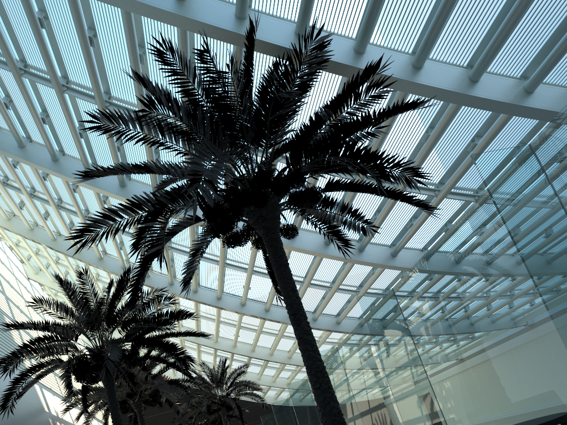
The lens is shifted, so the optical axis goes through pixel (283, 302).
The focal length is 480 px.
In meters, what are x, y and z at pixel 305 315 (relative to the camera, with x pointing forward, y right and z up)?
(6.50, 0.30, -0.18)

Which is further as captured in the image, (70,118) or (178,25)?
(70,118)

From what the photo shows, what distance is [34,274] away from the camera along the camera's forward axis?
2415 centimetres

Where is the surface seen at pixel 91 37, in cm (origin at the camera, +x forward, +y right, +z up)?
(882, -351, 484)

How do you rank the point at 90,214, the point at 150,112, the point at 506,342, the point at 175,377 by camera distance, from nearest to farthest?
the point at 506,342
the point at 150,112
the point at 90,214
the point at 175,377

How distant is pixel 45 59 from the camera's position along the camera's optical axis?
946cm

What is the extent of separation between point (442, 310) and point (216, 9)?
230 inches

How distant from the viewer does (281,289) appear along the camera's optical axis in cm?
663

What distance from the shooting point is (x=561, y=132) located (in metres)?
3.31

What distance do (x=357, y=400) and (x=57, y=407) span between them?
1248cm

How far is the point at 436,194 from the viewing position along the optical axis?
35.5 ft

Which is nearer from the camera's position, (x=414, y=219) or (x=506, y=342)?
(x=506, y=342)

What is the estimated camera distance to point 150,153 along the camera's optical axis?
11.2 metres

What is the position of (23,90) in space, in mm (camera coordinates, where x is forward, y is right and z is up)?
(10619, -5718, 4662)

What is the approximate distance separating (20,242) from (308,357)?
1986 cm

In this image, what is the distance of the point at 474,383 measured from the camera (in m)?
4.96

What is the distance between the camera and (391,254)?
13460 millimetres

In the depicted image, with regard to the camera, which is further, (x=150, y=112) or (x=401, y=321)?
(x=401, y=321)

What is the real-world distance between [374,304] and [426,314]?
75 centimetres

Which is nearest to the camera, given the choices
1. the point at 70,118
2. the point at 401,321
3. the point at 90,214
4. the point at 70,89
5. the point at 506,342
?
the point at 506,342

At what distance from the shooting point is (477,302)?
461 cm

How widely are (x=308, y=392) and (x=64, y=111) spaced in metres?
8.43

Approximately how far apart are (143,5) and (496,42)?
17.4 ft
